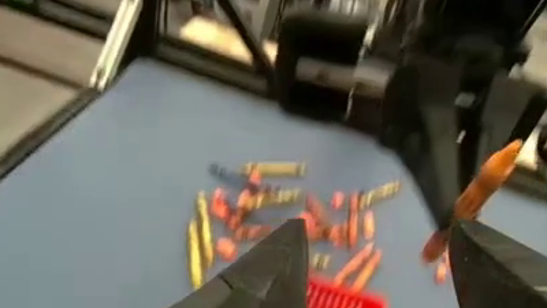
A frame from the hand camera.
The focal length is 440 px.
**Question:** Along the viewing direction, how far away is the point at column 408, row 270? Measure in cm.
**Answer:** About 50 cm.

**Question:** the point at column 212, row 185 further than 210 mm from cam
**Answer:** Yes.

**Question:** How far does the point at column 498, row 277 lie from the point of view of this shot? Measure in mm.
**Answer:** About 74 mm.

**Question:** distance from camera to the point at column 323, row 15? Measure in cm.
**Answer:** About 21 cm.

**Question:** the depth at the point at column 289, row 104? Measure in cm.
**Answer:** About 24 cm.

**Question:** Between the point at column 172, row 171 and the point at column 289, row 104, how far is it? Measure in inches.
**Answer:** About 13 in.

